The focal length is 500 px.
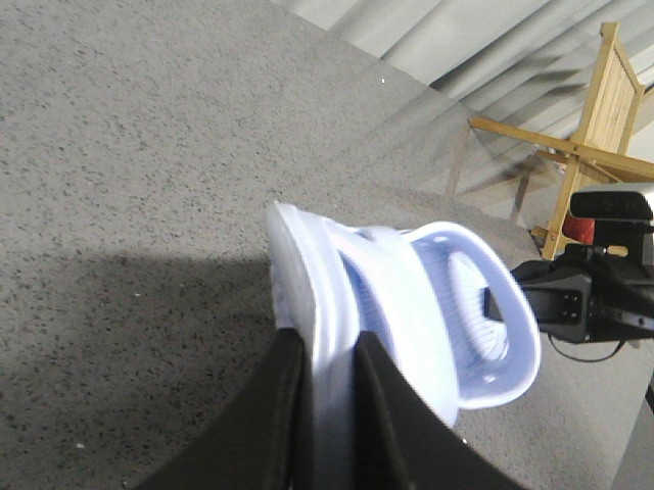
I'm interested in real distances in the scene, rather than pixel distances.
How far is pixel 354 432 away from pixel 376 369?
0.01m

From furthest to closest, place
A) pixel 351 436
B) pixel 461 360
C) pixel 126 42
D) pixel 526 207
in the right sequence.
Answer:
pixel 526 207, pixel 126 42, pixel 461 360, pixel 351 436

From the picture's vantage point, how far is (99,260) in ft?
0.84

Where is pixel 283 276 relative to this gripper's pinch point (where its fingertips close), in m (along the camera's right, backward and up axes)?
(-0.010, -0.004, 0.021)

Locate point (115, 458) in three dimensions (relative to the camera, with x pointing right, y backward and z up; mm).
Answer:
(-91, -217, -100)

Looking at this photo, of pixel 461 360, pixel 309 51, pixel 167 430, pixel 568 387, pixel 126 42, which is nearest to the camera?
pixel 167 430

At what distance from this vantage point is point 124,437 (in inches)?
8.82

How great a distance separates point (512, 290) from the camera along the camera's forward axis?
12.40 inches

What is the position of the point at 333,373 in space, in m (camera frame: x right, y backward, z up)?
(0.001, -0.099, -0.029)

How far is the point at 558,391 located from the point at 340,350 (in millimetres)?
672

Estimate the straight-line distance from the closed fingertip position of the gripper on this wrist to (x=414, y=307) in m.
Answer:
0.04

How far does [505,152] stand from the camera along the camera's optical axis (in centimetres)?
113.8

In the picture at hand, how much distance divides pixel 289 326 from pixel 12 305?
159 millimetres

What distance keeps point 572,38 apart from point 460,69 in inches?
8.24

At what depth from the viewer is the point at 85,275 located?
0.806 ft

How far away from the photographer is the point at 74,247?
248mm

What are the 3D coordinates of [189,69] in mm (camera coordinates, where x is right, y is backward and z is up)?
(-106, -389, 119)

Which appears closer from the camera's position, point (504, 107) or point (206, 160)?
point (206, 160)

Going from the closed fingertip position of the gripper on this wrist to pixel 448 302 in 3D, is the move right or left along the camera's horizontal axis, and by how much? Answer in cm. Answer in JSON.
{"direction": "right", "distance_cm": 7.3}

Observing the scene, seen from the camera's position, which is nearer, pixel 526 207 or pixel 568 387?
pixel 568 387

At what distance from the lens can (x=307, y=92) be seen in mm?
526

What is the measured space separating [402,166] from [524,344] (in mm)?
343

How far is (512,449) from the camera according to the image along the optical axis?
1.636ft

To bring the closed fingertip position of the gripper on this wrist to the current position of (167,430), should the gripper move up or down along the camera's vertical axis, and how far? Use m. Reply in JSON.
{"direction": "down", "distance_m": 0.064}

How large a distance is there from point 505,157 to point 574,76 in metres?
0.21

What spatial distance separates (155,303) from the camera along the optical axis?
268 millimetres

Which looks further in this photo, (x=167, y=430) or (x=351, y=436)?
(x=167, y=430)
